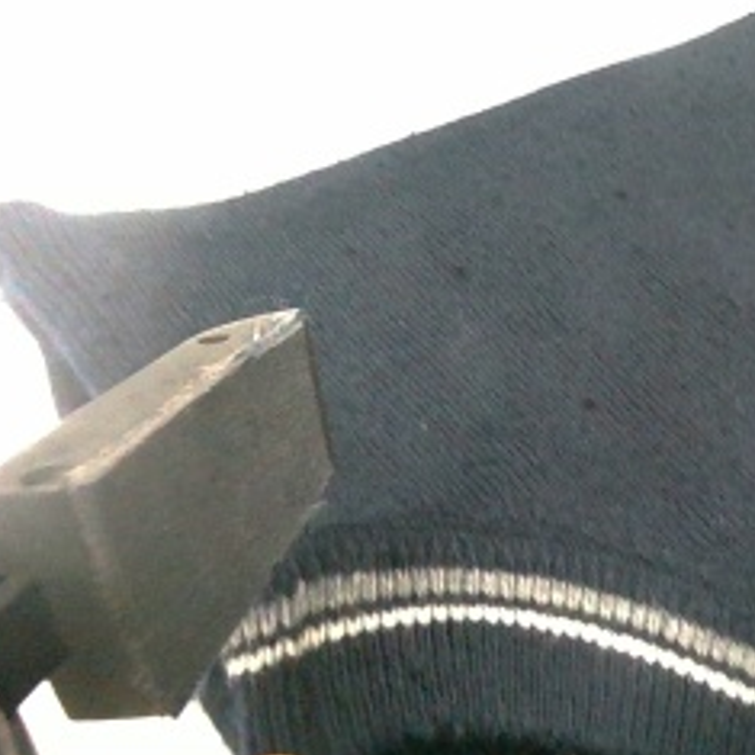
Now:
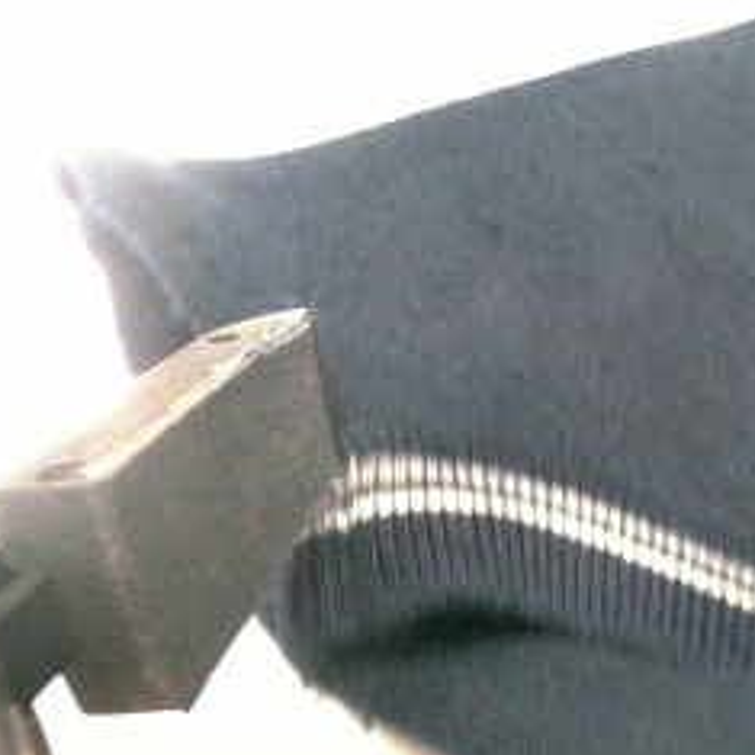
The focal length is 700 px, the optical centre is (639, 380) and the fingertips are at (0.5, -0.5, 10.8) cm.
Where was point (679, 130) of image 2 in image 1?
[648, 150]
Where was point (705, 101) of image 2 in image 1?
[673, 117]
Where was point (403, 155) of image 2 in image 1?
[361, 196]
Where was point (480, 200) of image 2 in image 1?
[443, 241]
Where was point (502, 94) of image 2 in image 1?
[462, 125]
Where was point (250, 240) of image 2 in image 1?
[193, 303]
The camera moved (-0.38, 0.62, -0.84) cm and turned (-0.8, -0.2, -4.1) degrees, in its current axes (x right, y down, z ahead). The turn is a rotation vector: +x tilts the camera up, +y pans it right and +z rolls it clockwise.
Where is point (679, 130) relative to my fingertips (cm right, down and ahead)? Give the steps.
Same point in image 1: (648, 150)
Lens distortion: small
Corrected for the turn = (648, 150) rotated by (0.8, 0.2, 4.1) degrees = (667, 140)
Shift in x = 667 - 679 = -12 px
Pixels from centre = 667 - 639 = 28 px
Depth = (focal length * move right - pixels from centre * move ahead) / shift = (700 * (-0.38) - 28 * (-0.84)) / (-12) = (-266 - (-23.52)) / (-12) = -242.48 / (-12) = 20.2 cm
Right of the camera = (x - centre x) * depth / focal length = (679 - 639) * 20.2 / 700 = 1.2 cm
Down from the camera = (y - centre y) * depth / focal length = (130 - 380) * 20.2 / 700 = -7.2 cm
Offset = (right, down, depth) - fingertips = (1.2, -7.2, 20.2) - (0.5, -0.5, 10.8) = (0.7, -6.7, 9.4) cm
Would closing now pinch that exact spot? no
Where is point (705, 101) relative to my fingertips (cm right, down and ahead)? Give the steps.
Same point in image 1: (673, 117)
Lens distortion: small
Corrected for the turn = (673, 117) rotated by (0.8, 0.2, 4.1) degrees = (695, 109)
Shift in x = 695 - 705 = -10 px
Pixels from centre = 695 - 639 = 56 px
Depth = (focal length * move right - pixels from centre * move ahead) / shift = (700 * (-0.38) - 56 * (-0.84)) / (-10) = (-266 - (-47.04)) / (-10) = -218.96 / (-10) = 21.9 cm
Right of the camera = (x - centre x) * depth / focal length = (705 - 639) * 21.9 / 700 = 2.1 cm
Down from the camera = (y - centre y) * depth / focal length = (101 - 380) * 21.9 / 700 = -8.7 cm
Offset = (right, down, depth) - fingertips = (2.1, -8.7, 21.9) - (0.5, -0.5, 10.8) = (1.6, -8.2, 11.1) cm
Would closing now pinch that exact spot? no
